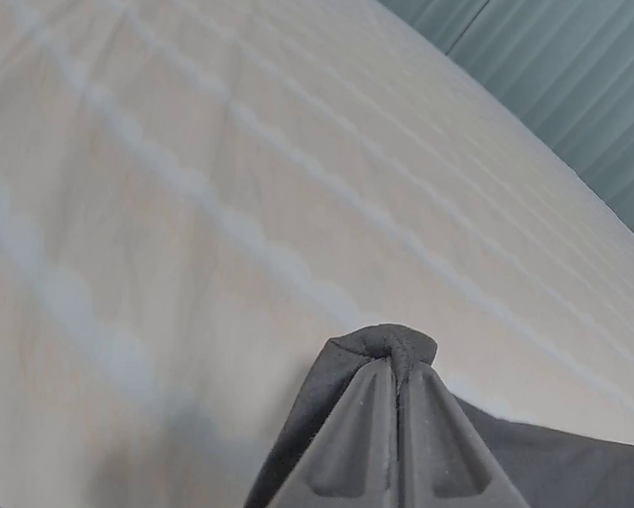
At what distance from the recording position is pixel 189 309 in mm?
125

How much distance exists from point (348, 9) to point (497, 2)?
76.6 centimetres

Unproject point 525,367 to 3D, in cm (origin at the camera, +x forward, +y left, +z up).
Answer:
(18.3, -12.9, -7.8)

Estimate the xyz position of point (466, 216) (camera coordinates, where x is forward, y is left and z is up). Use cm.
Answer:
(26.5, -12.8, 3.1)

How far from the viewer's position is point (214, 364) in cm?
11.8

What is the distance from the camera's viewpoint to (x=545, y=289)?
0.258 metres

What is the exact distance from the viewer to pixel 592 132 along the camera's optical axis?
949 mm

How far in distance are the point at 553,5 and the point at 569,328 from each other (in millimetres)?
1246

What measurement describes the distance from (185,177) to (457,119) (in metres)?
0.430

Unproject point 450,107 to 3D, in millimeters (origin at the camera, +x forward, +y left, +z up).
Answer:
(468, -209, 234)

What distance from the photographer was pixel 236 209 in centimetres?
16.1

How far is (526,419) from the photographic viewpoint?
158 millimetres

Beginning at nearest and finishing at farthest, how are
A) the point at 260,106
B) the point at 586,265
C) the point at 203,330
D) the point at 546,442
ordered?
the point at 203,330 < the point at 546,442 < the point at 260,106 < the point at 586,265

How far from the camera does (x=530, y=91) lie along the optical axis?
98.9 centimetres

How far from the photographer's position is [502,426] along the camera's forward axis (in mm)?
145

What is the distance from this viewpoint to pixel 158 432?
0.098 m

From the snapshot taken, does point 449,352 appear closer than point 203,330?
No

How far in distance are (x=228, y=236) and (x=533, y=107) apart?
4.401ft

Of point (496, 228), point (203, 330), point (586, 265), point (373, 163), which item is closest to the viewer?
point (203, 330)

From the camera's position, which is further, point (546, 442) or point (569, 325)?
point (569, 325)

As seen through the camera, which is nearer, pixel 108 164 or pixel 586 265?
pixel 108 164

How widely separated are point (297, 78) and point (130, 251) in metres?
0.217

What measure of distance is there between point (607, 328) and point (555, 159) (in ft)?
2.382
